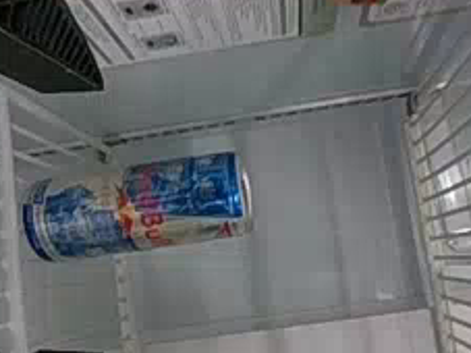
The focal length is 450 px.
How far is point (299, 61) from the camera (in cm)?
30.6
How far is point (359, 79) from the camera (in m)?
0.355
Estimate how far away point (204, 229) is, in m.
0.262
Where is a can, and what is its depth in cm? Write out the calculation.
Position in the image: (175, 204)
Edge pixels: (130, 168), (143, 250)
Apparent size = √((143 - 130)² + (250 - 168)²) = 83 px
Physical size ≈ 4.9 cm
Distance from the camera = focal length · physical size / apparent size = 450 · 4.9 / 83 = 26.6 cm
